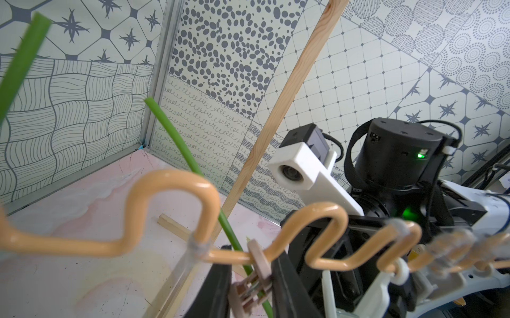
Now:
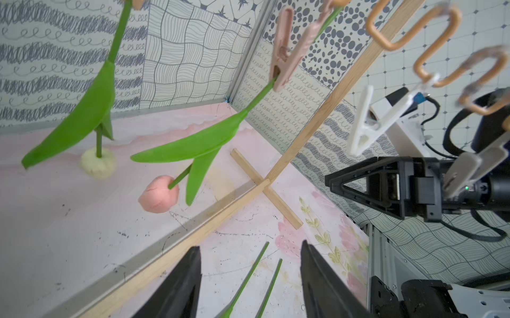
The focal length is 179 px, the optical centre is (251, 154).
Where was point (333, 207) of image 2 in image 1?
[279, 230]
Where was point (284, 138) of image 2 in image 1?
[218, 171]
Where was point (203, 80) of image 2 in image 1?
[100, 136]
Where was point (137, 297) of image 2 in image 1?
out of view
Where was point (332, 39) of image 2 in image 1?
[242, 73]
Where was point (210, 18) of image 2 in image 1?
[88, 67]
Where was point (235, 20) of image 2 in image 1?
[127, 61]
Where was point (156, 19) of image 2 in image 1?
out of view
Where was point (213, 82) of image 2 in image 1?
[116, 132]
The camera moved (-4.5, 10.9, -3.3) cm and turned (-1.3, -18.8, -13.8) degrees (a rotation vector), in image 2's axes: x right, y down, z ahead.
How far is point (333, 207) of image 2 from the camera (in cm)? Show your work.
Match in image 1: (279, 230)
Lens distortion: small
With the camera's turn undone = (279, 230) rotated by (1.3, 18.8, 13.8) degrees = (322, 244)
Parallax in y = 244 - 207 = 37 px
Pixels from centre = 244 - 154 = 90 px
Depth = (focal length * move down - pixels from centre * move ahead) / parallax = (179 * 10.9 - 90 * (-3.3)) / 37 = (1951.1 - (-297)) / 37 = 2248.1 / 37 = 60.8 cm
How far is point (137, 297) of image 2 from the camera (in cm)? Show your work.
Match in image 1: out of view, so can't triangulate
Depth by eye: about 25.0 cm
